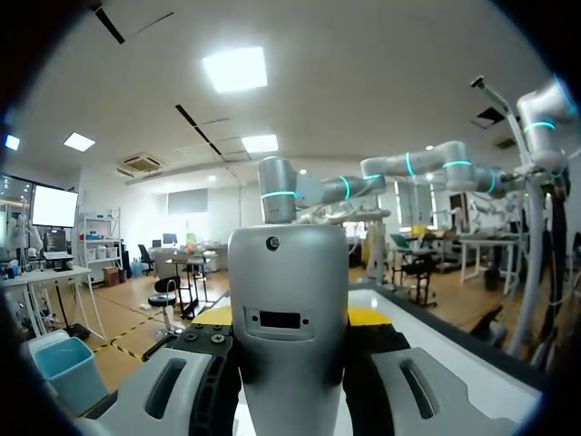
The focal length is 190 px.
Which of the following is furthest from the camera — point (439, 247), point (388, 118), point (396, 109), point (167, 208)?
point (167, 208)

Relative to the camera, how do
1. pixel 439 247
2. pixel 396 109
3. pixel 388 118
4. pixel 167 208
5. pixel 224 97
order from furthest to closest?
pixel 167 208 > pixel 439 247 > pixel 388 118 > pixel 396 109 > pixel 224 97

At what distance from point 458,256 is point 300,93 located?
4.664 meters

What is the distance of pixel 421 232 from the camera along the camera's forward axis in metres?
3.895

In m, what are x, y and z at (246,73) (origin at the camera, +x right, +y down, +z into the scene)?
(-0.485, -1.513, 1.432)

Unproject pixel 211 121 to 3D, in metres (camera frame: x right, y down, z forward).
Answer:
(-1.213, -1.495, 2.296)

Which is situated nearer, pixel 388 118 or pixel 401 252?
pixel 401 252

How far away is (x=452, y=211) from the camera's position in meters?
3.940

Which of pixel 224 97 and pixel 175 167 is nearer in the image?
pixel 224 97

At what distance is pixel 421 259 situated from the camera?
2.096 m

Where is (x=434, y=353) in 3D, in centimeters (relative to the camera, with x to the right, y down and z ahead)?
(26.5, 24.5, 23.0)

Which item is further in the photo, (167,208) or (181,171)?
(167,208)

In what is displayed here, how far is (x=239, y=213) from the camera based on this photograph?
484.7 cm

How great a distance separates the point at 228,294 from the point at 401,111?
2.992 meters

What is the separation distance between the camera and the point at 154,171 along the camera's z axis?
3.534 m

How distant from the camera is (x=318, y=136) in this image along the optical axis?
3107 mm

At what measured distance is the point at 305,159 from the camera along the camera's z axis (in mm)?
3941

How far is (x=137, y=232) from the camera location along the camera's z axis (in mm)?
3947

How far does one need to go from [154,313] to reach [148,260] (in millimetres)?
2906

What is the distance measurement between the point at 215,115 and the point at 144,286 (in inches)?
136.48

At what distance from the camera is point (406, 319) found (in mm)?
407

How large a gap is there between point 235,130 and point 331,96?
1.568 metres

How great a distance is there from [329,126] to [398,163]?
2.462 m
